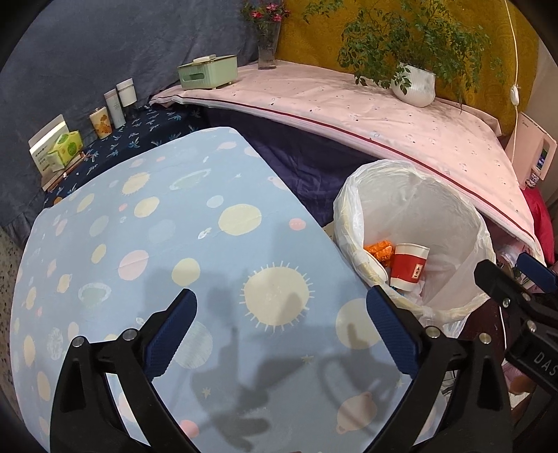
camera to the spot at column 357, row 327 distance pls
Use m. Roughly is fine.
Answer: 0.17 m from the camera.
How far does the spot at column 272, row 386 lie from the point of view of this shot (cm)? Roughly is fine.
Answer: The depth is 14 cm.
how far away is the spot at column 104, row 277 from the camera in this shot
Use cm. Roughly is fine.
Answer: Depth: 21 cm.
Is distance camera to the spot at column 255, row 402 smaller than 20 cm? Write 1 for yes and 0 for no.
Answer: 1
